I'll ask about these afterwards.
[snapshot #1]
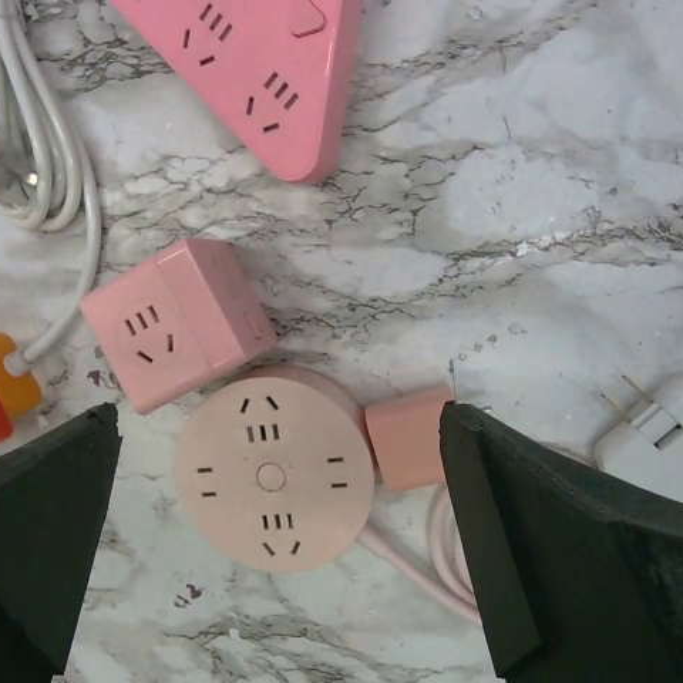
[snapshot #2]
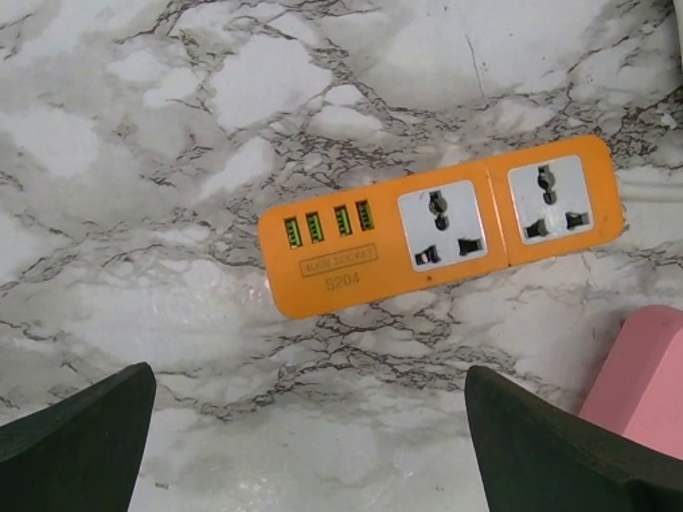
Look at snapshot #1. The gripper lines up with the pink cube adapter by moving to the left.
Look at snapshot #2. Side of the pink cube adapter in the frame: right.
